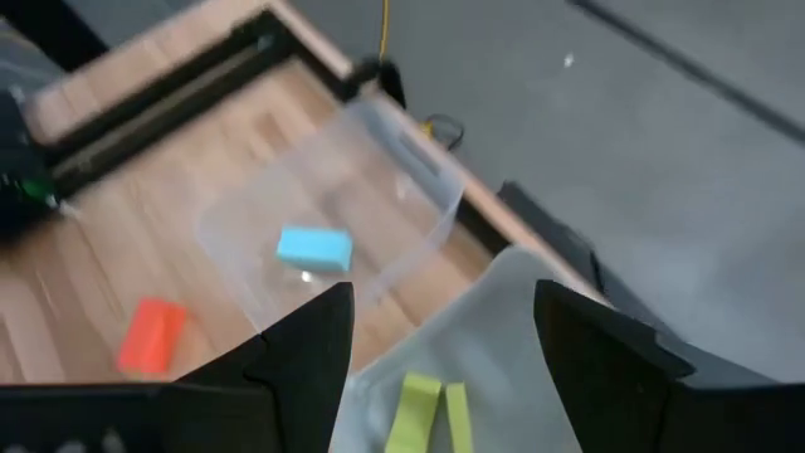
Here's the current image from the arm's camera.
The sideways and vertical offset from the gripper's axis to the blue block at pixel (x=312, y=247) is 100 mm left and 91 mm down.
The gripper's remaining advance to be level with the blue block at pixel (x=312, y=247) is 245 mm.
